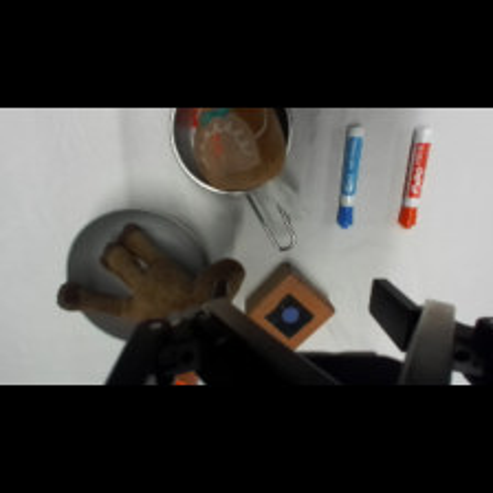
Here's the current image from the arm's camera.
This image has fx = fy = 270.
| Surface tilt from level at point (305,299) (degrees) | 0 |
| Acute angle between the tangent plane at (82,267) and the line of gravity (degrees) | 17 |
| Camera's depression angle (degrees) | 75 |
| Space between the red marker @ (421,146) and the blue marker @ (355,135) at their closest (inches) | 2.4 |
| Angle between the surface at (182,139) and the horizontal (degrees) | 19 |
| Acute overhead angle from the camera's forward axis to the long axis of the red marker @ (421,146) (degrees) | 4 |
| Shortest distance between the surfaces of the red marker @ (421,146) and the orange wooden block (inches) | 5.4 |
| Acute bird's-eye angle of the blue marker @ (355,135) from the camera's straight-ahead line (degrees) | 2 |
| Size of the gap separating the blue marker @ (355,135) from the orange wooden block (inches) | 3.2 |
